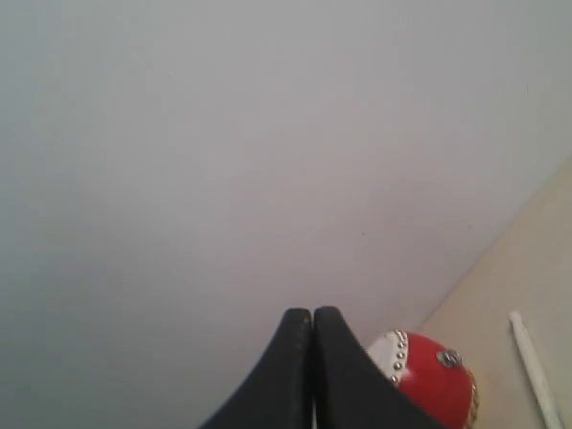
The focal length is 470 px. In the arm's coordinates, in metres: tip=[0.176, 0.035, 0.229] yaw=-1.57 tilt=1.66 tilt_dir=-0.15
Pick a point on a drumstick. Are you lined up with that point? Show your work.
Drumstick: at (538, 385)
Spot straight below the gripper: right of the image
Gap right in the image ~ -0.037 m
Gap up in the image ~ 0.265 m
Image right, in the arm's axes = (cos(yaw), sin(yaw)) = (cos(-1.57), sin(-1.57)) = (0.001, -1.000)
Image up, in the arm's axes = (-sin(yaw), cos(yaw)) = (1.000, 0.001)
Move = gap right * image right + gap up * image up = -0.037 * (0.001, -1.000) + 0.265 * (1.000, 0.001) = (0.265, 0.037) m
New position = tip + move = (0.176, 0.035) + (0.265, 0.037) = (0.441, 0.072) m
Distance to move = sqrt(0.265**2 + 0.037**2) = 0.268 m
Lined up (within 0.02 m)? 0.268 >= 0.02, so no
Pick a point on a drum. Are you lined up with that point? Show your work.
Drum: at (436, 379)
Spot straight below the gripper: right of the image
Gap right in the image ~ -0.103 m
Gap up in the image ~ 0.341 m
Image right, in the arm's axes = (cos(yaw), sin(yaw)) = (cos(-1.57), sin(-1.57)) = (0.001, -1.000)
Image up, in the arm's axes = (-sin(yaw), cos(yaw)) = (1.000, 0.001)
Move = gap right * image right + gap up * image up = -0.103 * (0.001, -1.000) + 0.341 * (1.000, 0.001) = (0.341, 0.103) m
New position = tip + move = (0.176, 0.035) + (0.341, 0.103) = (0.517, 0.138) m
Distance to move = sqrt(0.341**2 + 0.103**2) = 0.356 m
Lined up (within 0.02 m)? 0.356 >= 0.02, so no
